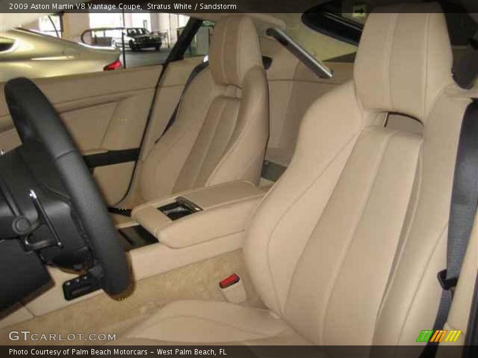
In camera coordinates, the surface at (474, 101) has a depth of 145 cm.
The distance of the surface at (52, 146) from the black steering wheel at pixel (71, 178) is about 6 cm.
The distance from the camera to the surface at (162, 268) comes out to 188 cm.
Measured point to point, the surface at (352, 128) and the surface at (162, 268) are 56 cm apart.
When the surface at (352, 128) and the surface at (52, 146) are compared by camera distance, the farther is the surface at (352, 128).
